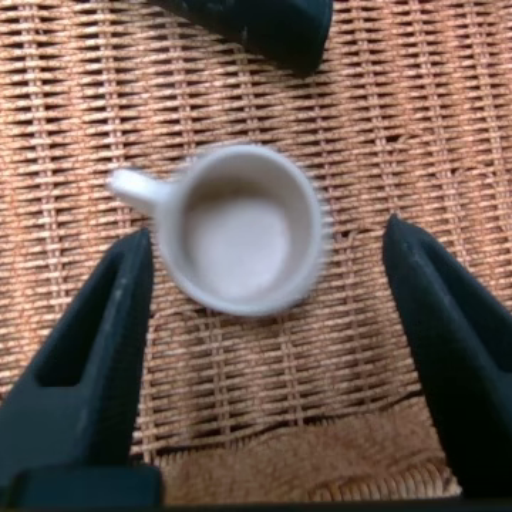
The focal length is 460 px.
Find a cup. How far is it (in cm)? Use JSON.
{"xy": [241, 219], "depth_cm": 17.2}
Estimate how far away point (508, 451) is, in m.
0.070
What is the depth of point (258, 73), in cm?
19.3
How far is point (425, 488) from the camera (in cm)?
13.3
